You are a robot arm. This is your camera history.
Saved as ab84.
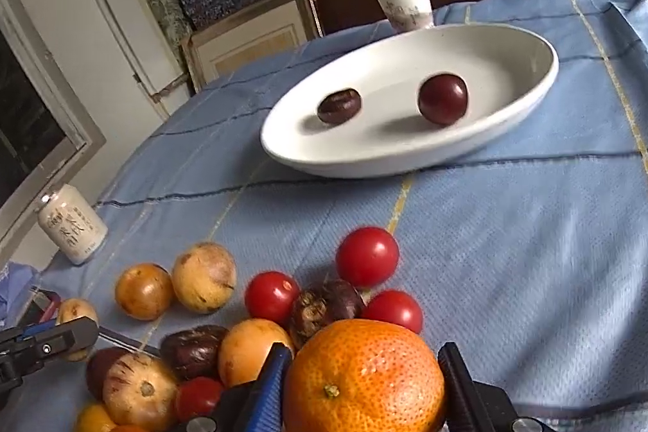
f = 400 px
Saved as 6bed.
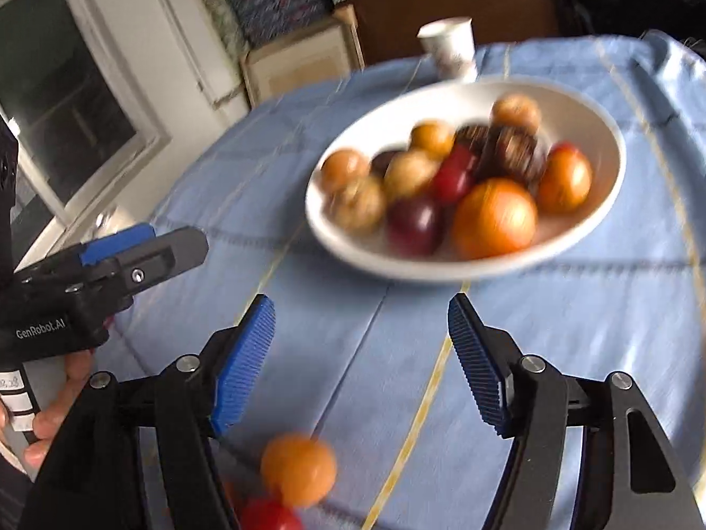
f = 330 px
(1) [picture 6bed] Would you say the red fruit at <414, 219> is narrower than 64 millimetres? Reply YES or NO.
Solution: YES
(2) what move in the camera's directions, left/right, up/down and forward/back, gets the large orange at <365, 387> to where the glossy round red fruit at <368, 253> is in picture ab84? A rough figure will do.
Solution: 2 millimetres right, then 32 millimetres up, then 101 millimetres forward
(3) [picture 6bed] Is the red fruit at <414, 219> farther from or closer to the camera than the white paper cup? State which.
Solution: Closer
